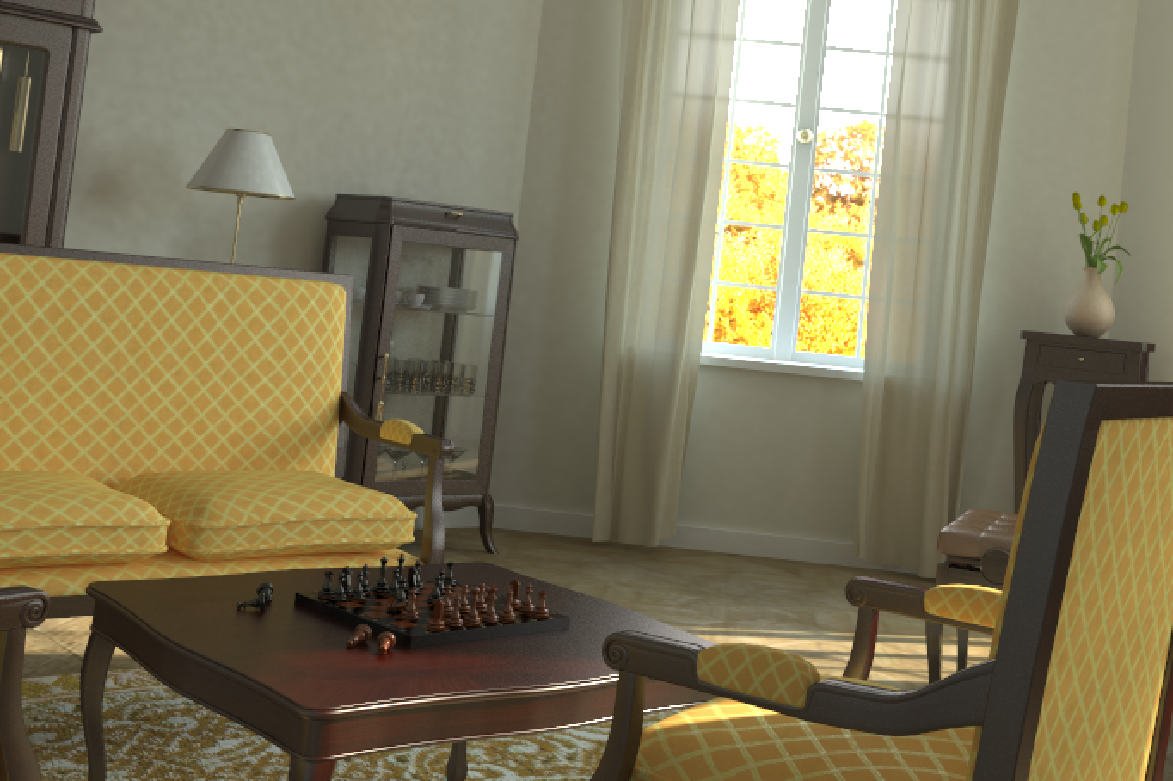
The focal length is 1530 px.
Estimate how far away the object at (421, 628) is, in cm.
283.2
